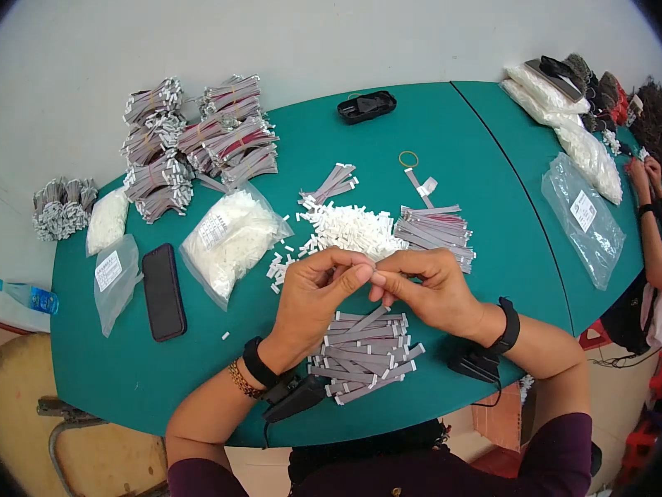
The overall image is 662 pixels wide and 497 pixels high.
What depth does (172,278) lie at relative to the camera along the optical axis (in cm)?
35.4

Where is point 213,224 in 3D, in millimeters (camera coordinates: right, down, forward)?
(-173, -35, 346)

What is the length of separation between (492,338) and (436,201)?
0.720ft

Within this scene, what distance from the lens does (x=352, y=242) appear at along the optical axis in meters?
0.342

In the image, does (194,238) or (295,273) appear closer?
(295,273)

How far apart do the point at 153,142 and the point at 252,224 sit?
0.749 feet

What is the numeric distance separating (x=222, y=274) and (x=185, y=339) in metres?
0.129

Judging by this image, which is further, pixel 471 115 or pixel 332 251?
pixel 471 115

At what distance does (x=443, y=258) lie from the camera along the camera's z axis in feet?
0.690

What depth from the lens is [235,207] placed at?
0.358 meters

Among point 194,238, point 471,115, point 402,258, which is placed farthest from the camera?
point 471,115

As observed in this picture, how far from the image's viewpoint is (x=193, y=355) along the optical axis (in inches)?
11.83

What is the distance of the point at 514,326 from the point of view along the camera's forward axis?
0.693 ft

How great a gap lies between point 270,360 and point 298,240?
181 millimetres

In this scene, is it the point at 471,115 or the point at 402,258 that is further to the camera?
the point at 471,115

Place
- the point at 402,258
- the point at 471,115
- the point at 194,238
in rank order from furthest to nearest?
the point at 471,115, the point at 194,238, the point at 402,258

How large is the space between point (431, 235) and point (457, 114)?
29.2cm

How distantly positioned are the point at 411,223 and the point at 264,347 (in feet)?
0.810

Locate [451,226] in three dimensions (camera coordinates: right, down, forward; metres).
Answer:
(0.173, -0.030, 0.336)

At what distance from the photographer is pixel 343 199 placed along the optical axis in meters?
0.374

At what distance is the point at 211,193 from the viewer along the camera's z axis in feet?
1.383

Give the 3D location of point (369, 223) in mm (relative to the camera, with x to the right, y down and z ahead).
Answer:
(53, -35, 350)

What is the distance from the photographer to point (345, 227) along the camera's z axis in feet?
1.136
